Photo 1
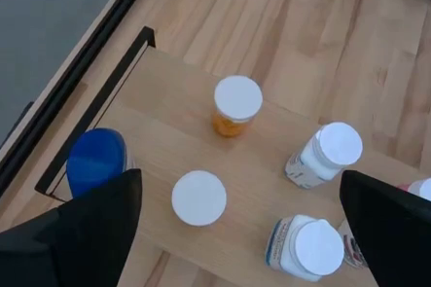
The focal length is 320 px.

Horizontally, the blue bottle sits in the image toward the left.
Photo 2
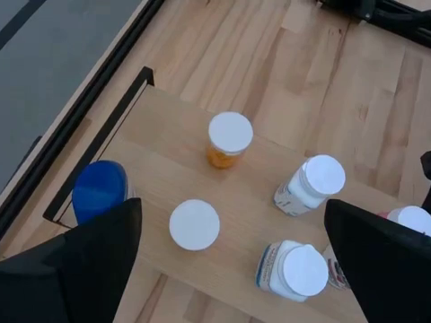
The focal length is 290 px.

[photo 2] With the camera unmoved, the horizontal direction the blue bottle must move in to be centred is right.
